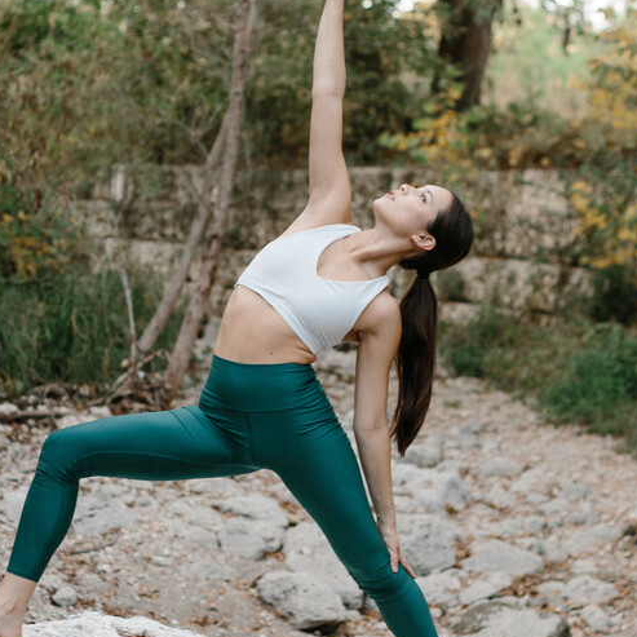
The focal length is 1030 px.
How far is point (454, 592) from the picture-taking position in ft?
15.3

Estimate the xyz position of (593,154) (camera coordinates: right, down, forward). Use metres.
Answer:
(2.19, -1.31, 8.26)

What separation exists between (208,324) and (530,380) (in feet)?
8.76

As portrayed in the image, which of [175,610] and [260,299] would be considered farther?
[175,610]

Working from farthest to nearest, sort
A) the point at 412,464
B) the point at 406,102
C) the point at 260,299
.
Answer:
the point at 406,102 > the point at 412,464 > the point at 260,299

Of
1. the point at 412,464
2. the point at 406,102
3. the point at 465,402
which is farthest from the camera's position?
the point at 406,102

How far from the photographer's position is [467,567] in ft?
16.2

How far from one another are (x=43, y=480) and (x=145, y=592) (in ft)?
6.75

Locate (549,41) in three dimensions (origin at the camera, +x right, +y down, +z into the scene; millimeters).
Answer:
(5894, -7051, 26341)

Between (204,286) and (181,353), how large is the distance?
455 millimetres

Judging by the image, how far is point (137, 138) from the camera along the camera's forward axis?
26.5 ft

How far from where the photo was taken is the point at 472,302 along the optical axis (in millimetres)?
8816

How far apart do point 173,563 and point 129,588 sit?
0.33m

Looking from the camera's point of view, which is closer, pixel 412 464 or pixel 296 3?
pixel 412 464

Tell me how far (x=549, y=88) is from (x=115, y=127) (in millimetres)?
7281

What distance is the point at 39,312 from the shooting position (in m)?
6.24

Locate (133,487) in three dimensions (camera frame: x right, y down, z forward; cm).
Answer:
(-96, 87, 534)

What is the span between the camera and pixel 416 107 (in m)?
9.40

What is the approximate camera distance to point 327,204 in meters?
2.68

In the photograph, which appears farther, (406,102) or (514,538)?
(406,102)

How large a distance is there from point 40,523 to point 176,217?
7113 mm

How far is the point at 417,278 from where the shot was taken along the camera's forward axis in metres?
2.68

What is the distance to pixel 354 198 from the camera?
9.05 meters
